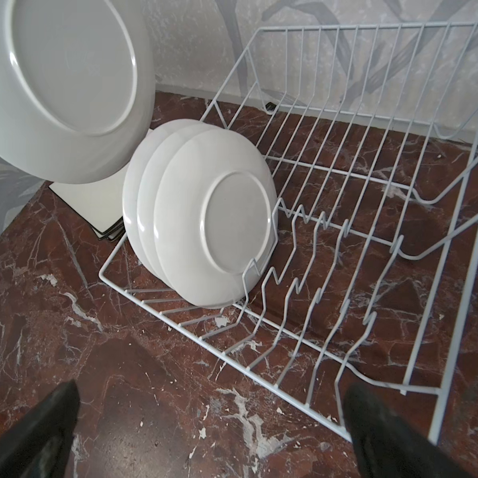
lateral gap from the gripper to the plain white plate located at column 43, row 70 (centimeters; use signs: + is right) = -12.5
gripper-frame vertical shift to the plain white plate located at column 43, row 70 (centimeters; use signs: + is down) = -10.4
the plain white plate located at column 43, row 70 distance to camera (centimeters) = 21.0
